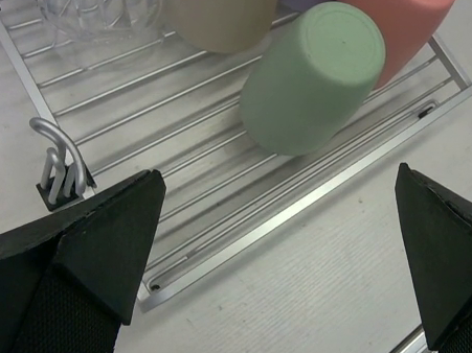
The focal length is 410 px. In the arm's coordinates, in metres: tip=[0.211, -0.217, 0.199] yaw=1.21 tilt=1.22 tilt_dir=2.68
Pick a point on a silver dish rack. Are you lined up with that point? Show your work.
Silver dish rack: at (159, 111)
Where the gripper would land if lowered straight down: (215, 244)
Gap right in the image ≈ -0.053 m
Gap up in the image ≈ 0.105 m
Image right, in the arm's axes = (cos(yaw), sin(yaw)) = (cos(1.21), sin(1.21)) = (0.353, 0.936)
Image up, in the arm's axes = (-sin(yaw), cos(yaw)) = (-0.936, 0.353)
Move = gap right × image right + gap up × image up = -0.053 × (0.353, 0.936) + 0.105 × (-0.936, 0.353) = (-0.117, -0.013) m
Goal = tip + move = (0.211, -0.217) + (-0.117, -0.013) = (0.094, -0.230) m
Length of the move = √((-0.117)² + (-0.013)²) = 0.118 m
Lined up (within 0.02 m)? 0.118 ≥ 0.02, so no
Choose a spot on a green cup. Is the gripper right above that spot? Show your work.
Green cup: at (315, 76)
Where the gripper would land if lowered straight down: (215, 244)
Gap right in the image ≈ 0.030 m
Gap up in the image ≈ 0.074 m
Image right, in the arm's axes = (cos(yaw), sin(yaw)) = (cos(1.21), sin(1.21)) = (0.353, 0.936)
Image up, in the arm's axes = (-sin(yaw), cos(yaw)) = (-0.936, 0.353)
Move = gap right × image right + gap up × image up = 0.030 × (0.353, 0.936) + 0.074 × (-0.936, 0.353) = (-0.059, 0.054) m
Goal = tip + move = (0.211, -0.217) + (-0.059, 0.054) = (0.152, -0.163) m
Length of the move = √((-0.059)² + 0.054²) = 0.080 m
Lined up (within 0.02 m)? 0.080 ≥ 0.02, so no
